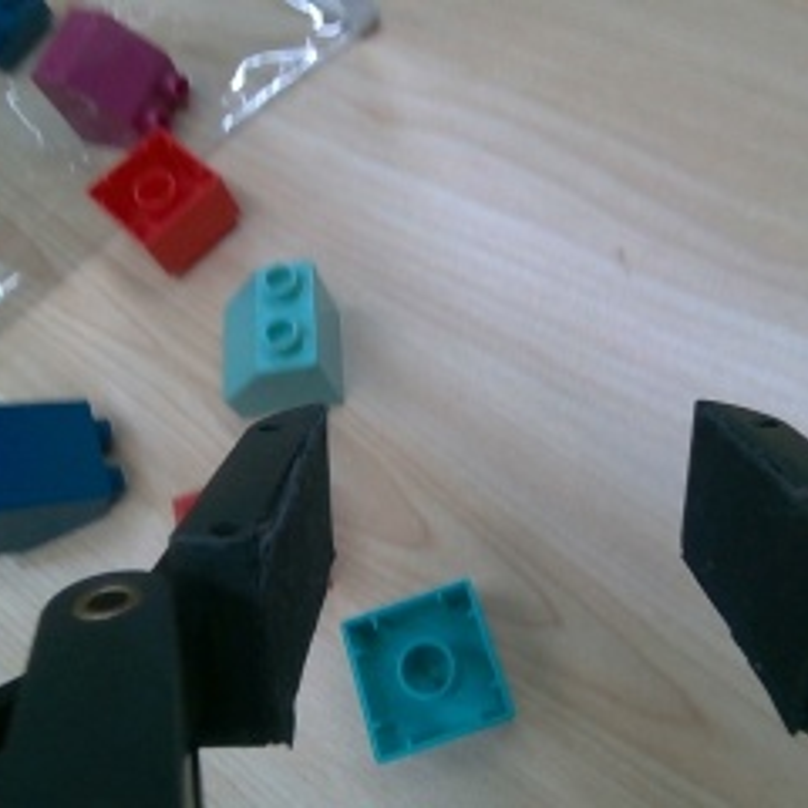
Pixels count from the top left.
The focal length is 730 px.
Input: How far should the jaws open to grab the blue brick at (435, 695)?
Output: 32 mm
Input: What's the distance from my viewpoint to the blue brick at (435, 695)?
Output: 164 mm
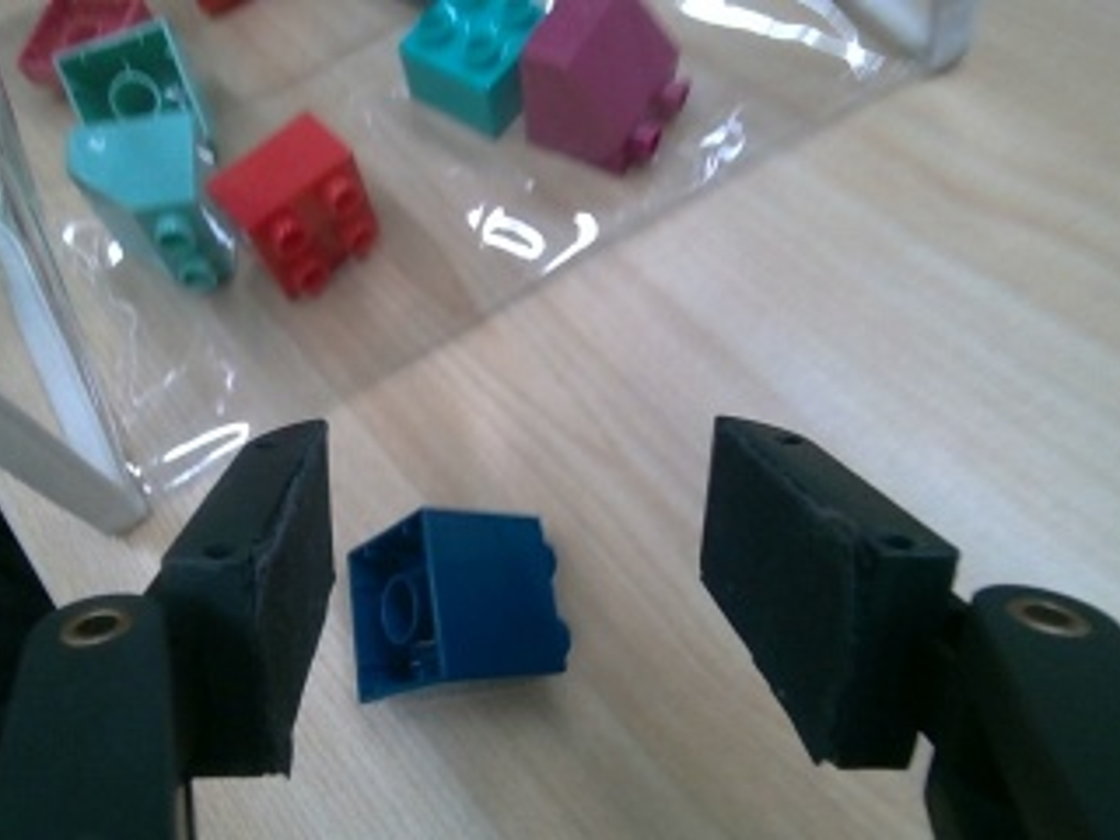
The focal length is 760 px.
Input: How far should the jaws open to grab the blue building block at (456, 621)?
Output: 40 mm
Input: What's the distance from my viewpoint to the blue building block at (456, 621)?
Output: 135 mm
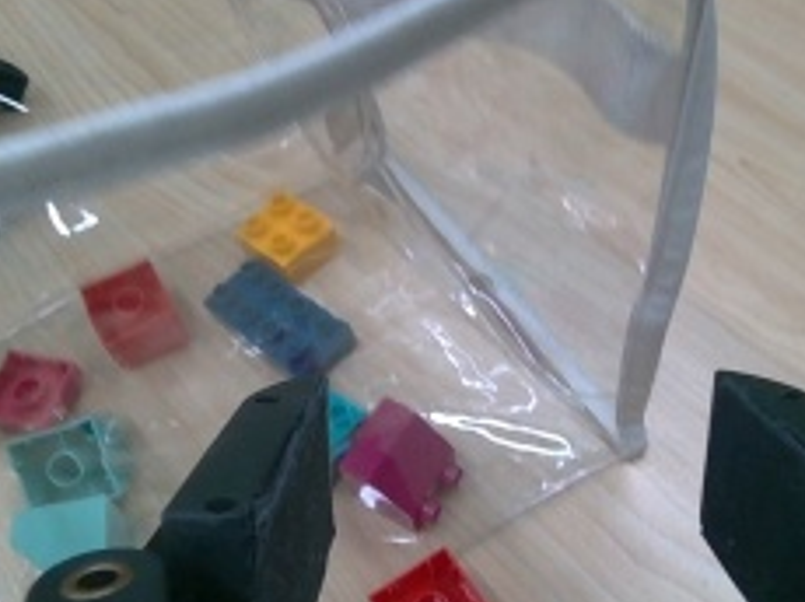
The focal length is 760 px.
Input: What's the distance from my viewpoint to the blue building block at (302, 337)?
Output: 318 mm
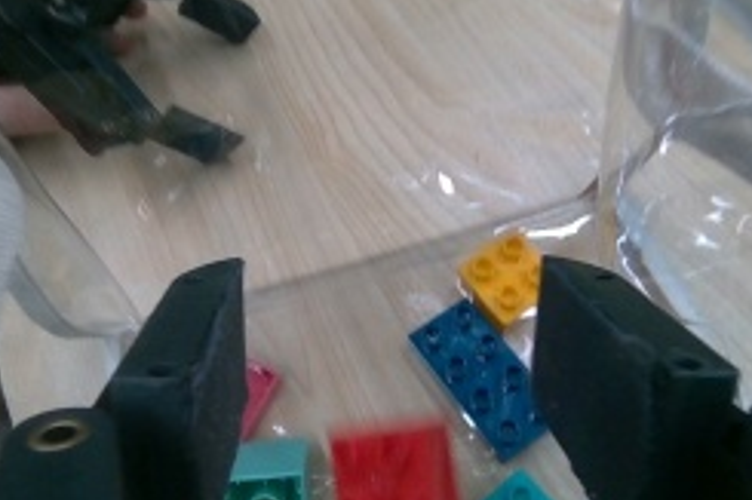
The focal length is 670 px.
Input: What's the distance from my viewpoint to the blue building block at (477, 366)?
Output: 271 mm
